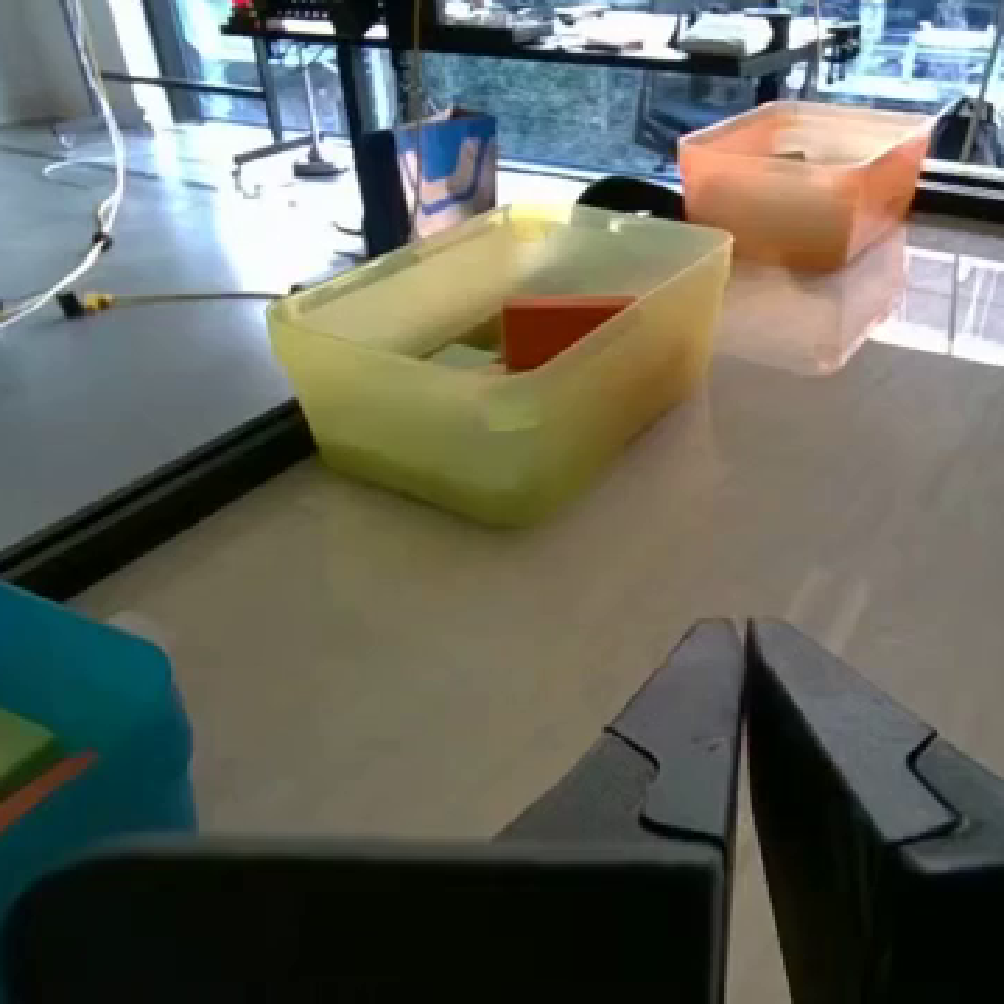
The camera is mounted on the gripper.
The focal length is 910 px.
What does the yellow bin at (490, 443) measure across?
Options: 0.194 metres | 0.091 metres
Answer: 0.194 metres
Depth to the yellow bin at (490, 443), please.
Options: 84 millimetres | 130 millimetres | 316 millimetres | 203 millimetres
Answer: 316 millimetres
